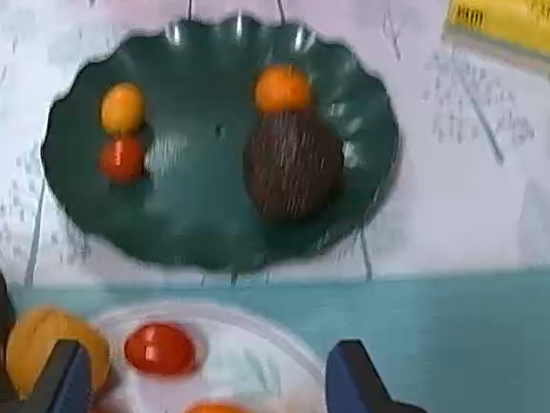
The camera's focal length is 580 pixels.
By true physical size, the smaller of the pebbly dark avocado at pixel (292, 159) and the dark green scalloped dish at pixel (186, 210) is the pebbly dark avocado.
Vertical direction in the photo, the glossy tomato at pixel (160, 347) to the pebbly dark avocado at pixel (292, 159): up.
Compared with the pebbly dark avocado at pixel (292, 159), the dark green scalloped dish at pixel (186, 210) sits to the left in the photo.
Answer: to be horizontally centred in the photo, the glossy tomato at pixel (160, 347) moves right.
Along the image's vertical axis, the dark green scalloped dish at pixel (186, 210) is displaced from the glossy tomato at pixel (160, 347) in this direction: up.
